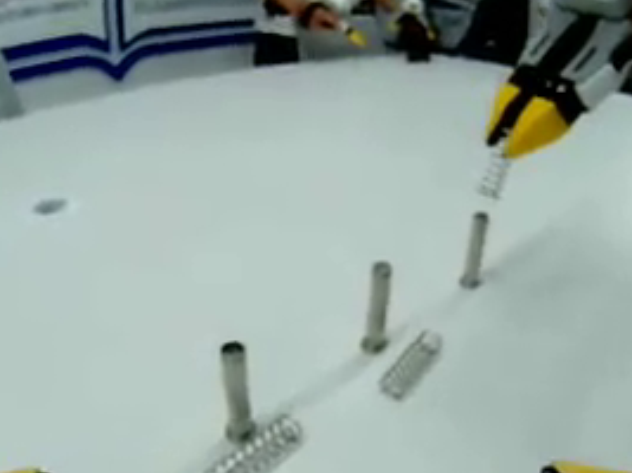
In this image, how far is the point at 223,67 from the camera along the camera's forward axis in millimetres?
2569

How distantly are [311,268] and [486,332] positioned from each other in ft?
0.472

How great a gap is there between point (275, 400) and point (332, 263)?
0.154 metres

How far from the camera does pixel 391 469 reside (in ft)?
0.734

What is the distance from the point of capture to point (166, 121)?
31.65 inches

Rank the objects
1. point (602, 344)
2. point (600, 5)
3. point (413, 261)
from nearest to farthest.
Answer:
point (600, 5)
point (602, 344)
point (413, 261)

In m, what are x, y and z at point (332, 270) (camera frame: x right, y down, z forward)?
(0.013, 0.027, 0.389)

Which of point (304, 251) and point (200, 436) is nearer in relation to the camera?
point (200, 436)

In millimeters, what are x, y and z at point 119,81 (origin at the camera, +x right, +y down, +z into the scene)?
(-923, -740, 2166)

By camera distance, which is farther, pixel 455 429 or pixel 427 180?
pixel 427 180

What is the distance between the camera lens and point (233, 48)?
8.408ft

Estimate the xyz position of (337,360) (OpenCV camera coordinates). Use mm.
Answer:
(13, 75, 296)

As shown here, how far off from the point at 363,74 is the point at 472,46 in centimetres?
116.4

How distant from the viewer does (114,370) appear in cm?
27.8

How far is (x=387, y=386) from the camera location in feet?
0.886

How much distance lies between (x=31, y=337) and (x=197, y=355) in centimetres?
12.2

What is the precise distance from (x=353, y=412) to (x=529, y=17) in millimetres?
2255

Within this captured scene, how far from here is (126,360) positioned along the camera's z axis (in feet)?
0.938

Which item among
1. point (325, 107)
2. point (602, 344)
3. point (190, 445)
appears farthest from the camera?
point (325, 107)

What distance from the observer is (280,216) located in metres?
0.473

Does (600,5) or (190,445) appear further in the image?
(600,5)

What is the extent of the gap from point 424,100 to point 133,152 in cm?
59.9

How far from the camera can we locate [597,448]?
22.6 cm
